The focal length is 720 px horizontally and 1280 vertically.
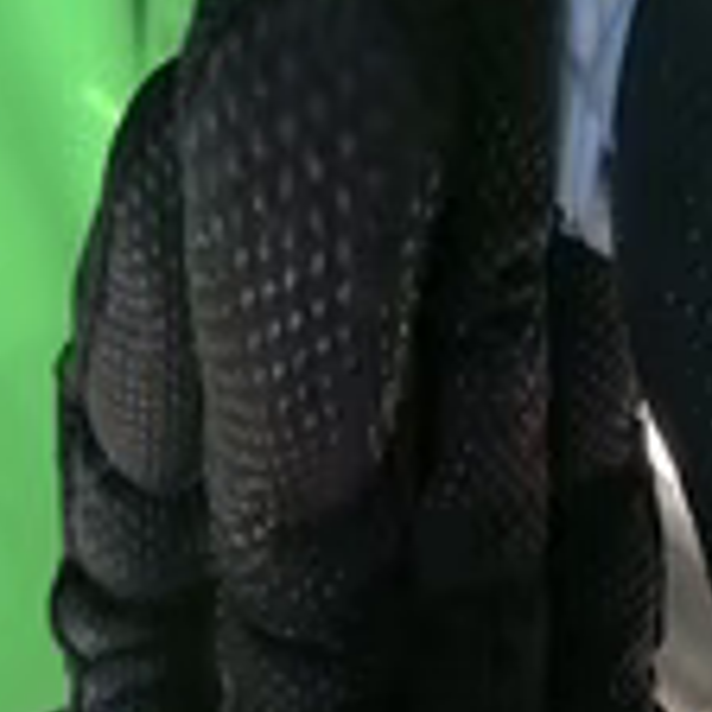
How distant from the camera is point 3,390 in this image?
1.111m

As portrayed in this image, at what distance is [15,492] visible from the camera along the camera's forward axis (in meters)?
1.154

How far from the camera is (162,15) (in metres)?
1.229

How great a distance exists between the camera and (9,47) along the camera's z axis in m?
1.043

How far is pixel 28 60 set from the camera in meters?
1.069

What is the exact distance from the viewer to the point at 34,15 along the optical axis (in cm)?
106.4

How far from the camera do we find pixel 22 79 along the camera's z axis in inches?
41.89
